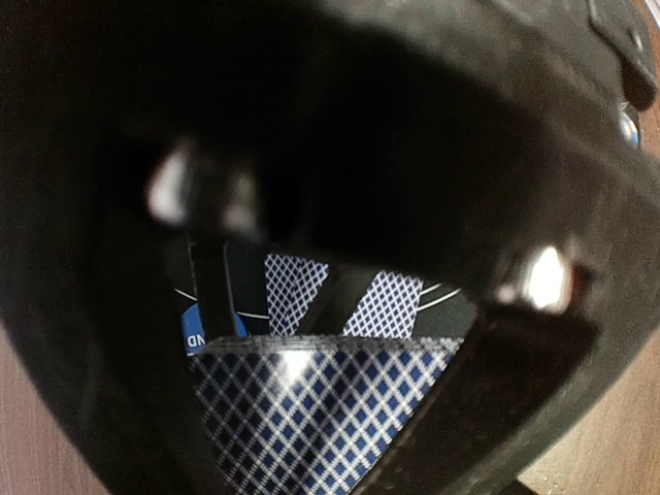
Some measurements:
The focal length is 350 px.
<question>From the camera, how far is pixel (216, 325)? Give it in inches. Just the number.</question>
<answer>4.0</answer>
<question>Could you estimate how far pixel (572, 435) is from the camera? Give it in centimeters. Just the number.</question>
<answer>14.1</answer>
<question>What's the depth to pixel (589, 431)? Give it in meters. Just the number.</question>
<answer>0.139</answer>
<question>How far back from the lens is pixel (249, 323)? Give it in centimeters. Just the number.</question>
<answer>18.1</answer>
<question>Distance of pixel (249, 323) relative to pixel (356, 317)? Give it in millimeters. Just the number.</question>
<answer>59</answer>
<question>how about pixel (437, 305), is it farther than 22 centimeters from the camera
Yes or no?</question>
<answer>No.</answer>
